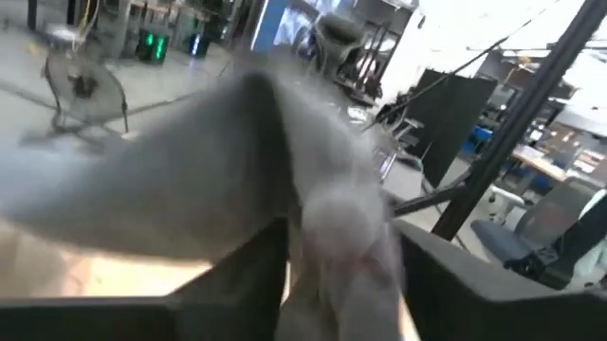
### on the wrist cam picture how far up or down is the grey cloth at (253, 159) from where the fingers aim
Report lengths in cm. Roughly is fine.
up 2

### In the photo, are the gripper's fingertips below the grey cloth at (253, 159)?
yes

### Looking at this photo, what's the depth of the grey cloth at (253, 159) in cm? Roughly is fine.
11

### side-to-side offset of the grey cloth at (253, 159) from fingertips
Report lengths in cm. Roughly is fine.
left 3

